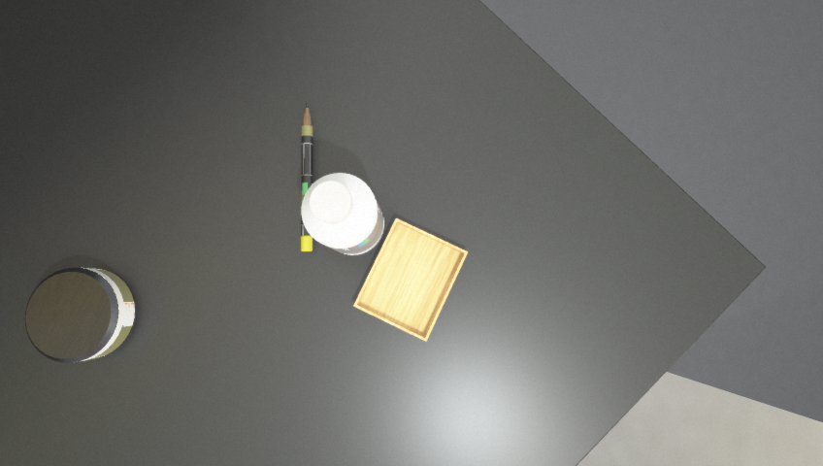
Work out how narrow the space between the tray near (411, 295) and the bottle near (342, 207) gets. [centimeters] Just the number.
0.6
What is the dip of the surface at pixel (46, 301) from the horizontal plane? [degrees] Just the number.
0
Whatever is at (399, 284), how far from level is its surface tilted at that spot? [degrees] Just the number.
0
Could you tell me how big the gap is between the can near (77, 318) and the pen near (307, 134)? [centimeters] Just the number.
16.6
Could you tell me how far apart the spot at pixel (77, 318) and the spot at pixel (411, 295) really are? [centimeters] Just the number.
29.9
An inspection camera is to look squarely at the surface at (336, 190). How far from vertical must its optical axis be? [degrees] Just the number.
0
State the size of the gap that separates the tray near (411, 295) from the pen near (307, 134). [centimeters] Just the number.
6.0
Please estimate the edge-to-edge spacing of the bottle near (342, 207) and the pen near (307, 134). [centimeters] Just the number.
0.8
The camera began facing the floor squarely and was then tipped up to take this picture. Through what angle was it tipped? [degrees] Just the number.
7
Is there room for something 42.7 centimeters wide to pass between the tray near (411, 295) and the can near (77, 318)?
No
